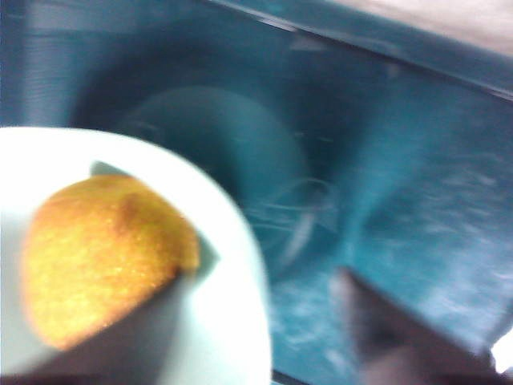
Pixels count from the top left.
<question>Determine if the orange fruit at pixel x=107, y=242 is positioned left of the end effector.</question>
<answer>Yep.</answer>
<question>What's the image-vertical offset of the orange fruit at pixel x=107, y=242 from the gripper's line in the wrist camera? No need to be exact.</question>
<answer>The tool-frame vertical offset from the gripper line to the orange fruit at pixel x=107, y=242 comes out to 2 centimeters up.</answer>
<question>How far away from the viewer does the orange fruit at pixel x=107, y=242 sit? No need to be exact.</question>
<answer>The distance from the camera to the orange fruit at pixel x=107, y=242 is 10 centimeters.</answer>
